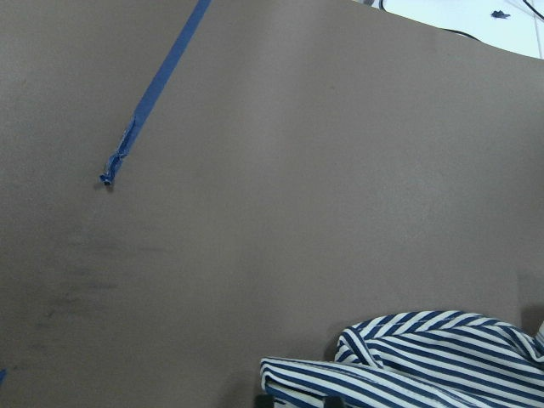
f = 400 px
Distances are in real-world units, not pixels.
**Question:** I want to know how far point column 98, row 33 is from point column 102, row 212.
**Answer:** 15.1 centimetres

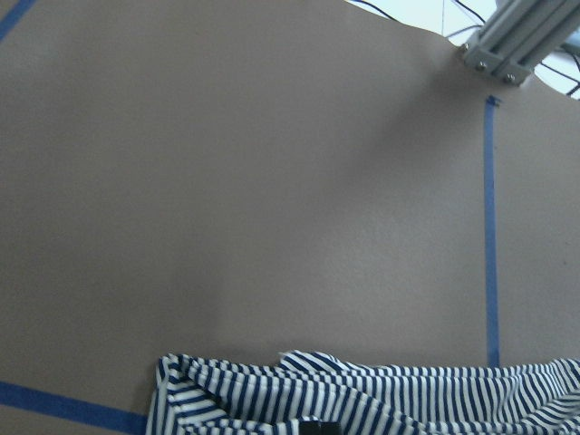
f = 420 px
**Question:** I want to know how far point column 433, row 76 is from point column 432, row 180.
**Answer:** 12.3 centimetres

